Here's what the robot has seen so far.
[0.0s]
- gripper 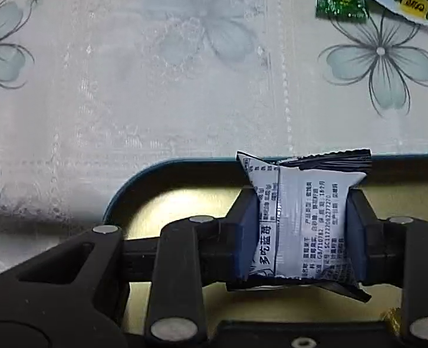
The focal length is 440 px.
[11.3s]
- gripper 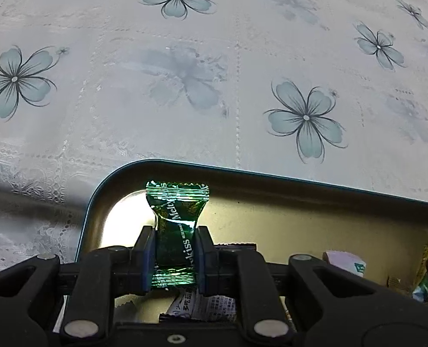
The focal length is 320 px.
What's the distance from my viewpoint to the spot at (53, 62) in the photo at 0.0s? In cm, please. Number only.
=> 24.1
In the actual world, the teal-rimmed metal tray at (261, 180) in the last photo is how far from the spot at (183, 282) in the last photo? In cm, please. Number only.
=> 8.7
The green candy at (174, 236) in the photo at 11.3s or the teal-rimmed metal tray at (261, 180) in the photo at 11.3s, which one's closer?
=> green candy
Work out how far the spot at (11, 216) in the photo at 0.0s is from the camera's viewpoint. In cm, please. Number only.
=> 23.2
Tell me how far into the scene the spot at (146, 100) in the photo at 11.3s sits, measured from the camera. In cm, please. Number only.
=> 24.7
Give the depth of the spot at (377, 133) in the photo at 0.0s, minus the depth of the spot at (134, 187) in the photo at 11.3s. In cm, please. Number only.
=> 3.4
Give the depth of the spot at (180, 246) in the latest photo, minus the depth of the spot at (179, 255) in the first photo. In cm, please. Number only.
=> 5.9
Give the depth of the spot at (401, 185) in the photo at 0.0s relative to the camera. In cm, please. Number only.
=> 22.5
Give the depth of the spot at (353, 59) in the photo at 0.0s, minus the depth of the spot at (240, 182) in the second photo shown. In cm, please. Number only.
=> 4.3
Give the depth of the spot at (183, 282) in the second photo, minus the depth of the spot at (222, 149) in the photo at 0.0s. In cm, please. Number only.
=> -9.2
